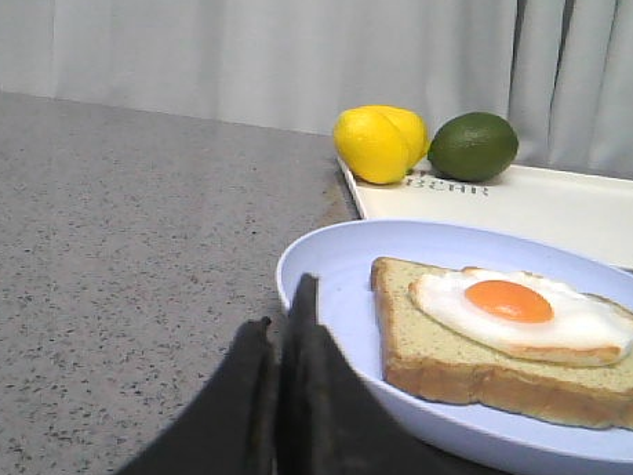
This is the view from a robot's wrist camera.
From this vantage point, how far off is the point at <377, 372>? 12.0 inches
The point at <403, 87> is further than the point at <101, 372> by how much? 19.7 inches
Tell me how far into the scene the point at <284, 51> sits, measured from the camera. 29.9 inches
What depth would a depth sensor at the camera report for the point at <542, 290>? 13.9 inches
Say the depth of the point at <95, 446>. 9.5 inches
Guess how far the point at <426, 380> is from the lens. 11.4 inches
